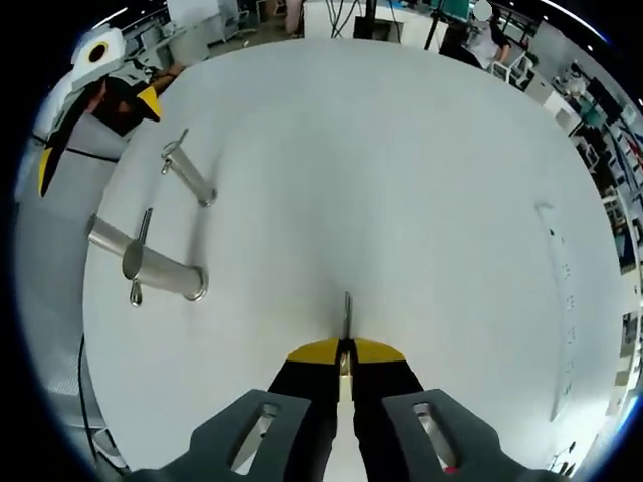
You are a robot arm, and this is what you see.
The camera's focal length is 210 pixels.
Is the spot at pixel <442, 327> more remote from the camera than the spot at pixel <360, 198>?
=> no
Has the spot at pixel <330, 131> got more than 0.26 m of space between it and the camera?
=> no
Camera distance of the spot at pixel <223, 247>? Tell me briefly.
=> Looks like 0.137 m.
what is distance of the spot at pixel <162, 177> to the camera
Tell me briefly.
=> I'd say 0.157 m.
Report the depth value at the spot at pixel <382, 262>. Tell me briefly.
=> The spot at pixel <382, 262> sits about 0.138 m away.
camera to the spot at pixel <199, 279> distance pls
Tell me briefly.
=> Estimated at 0.123 m.
